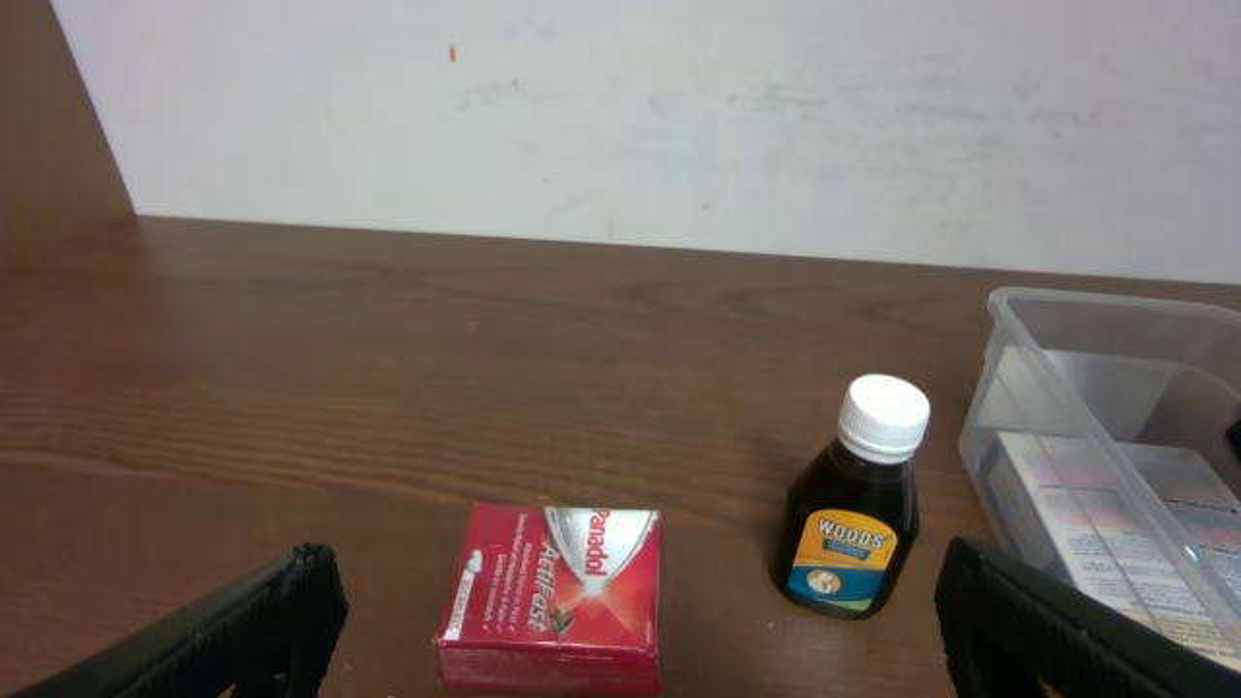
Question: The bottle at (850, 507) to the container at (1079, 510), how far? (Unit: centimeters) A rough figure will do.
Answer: It's about 11 cm.

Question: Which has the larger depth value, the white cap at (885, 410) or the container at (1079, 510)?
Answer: The more distant is the container.

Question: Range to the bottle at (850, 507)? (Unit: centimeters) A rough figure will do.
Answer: I'd say 25 cm.

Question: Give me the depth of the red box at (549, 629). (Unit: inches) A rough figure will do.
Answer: The camera is 9 in from the red box at (549, 629).

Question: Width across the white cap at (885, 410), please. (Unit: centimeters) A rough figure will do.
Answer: Best guess: 3 cm.

